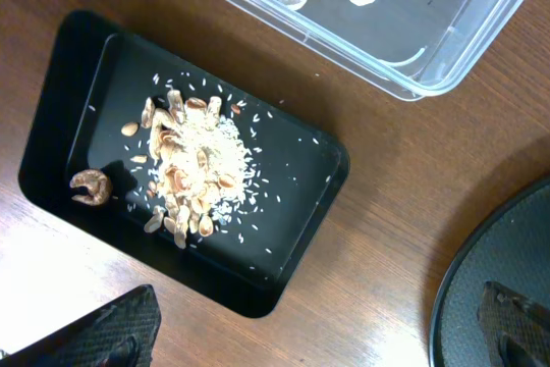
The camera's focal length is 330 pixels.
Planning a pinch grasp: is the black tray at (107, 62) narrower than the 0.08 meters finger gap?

Nope.

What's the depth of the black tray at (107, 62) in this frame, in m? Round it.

0.31 meters.

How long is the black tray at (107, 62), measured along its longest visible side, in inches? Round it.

11 inches.

